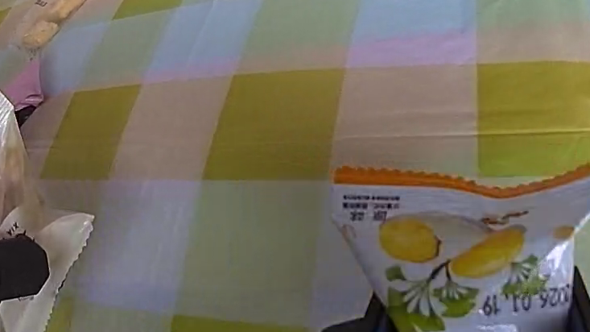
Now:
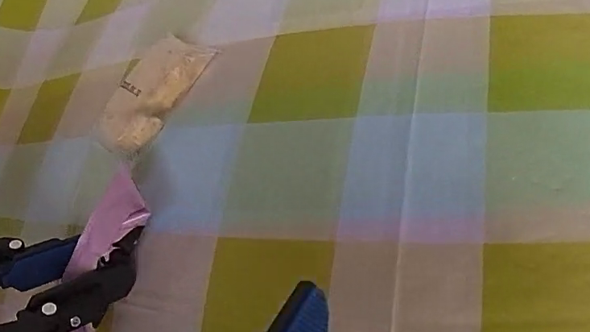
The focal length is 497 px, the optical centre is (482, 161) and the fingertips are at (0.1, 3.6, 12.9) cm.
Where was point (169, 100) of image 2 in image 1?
[65, 11]
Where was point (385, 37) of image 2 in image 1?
out of view
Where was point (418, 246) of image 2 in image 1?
[191, 81]
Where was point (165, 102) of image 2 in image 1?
[62, 12]
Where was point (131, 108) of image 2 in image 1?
[38, 16]
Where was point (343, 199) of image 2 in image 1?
[154, 57]
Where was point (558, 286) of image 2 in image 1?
[278, 101]
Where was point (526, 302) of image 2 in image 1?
[253, 113]
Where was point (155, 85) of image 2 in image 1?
out of view
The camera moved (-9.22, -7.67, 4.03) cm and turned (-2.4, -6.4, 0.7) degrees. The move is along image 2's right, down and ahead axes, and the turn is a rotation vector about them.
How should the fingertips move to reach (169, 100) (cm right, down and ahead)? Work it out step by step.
Match in image 1: (65, 11)
Lens distortion: too large to triangulate
Estimated depth ≈ 21.9 cm
Right of the camera ≈ -16.2 cm
Down from the camera ≈ -3.2 cm
From the fingertips = (right, down, depth) - fingertips = (-16.2, -3.2, 21.9) - (0.1, 3.6, 12.9) = (-16.3, -6.8, 9.0) cm
Is that point where the fingertips would close? no
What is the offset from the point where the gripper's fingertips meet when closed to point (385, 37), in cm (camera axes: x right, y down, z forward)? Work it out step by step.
Match in image 1: out of view, so can't triangulate
Estimated depth ≈ 23.0 cm
Right of the camera ≈ -4.6 cm
Down from the camera ≈ -6.0 cm
From the fingertips = (right, down, depth) - fingertips = (-4.6, -6.0, 23.0) - (0.1, 3.6, 12.9) = (-4.7, -9.6, 10.1) cm
Is that point where the fingertips would close? no
